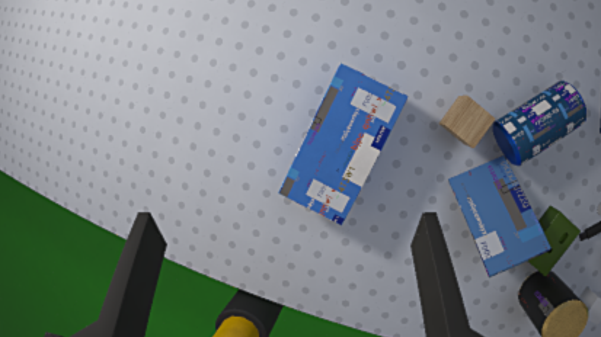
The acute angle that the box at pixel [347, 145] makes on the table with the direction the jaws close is 64°.
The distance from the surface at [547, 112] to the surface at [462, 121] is 11.3cm.
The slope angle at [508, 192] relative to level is 41°.
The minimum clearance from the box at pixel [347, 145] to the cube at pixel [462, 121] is 5.7cm.
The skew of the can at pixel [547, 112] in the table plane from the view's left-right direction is 32°.
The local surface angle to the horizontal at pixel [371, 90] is 0°.
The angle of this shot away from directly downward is 14°.
